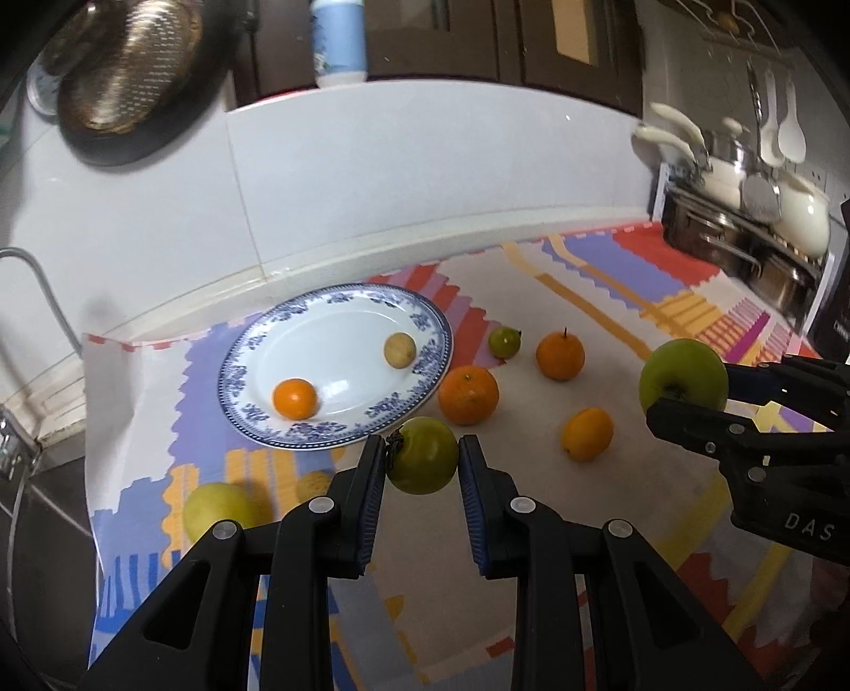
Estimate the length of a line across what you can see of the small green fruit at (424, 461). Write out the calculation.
Real size ≈ 2.9 cm
Edge pixels: (418, 495), (432, 418)
Size in pixels = √((432 - 418)² + (495 - 418)²) = 78 px
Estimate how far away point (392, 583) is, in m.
0.143
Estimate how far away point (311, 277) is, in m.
0.349
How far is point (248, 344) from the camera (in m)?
0.296
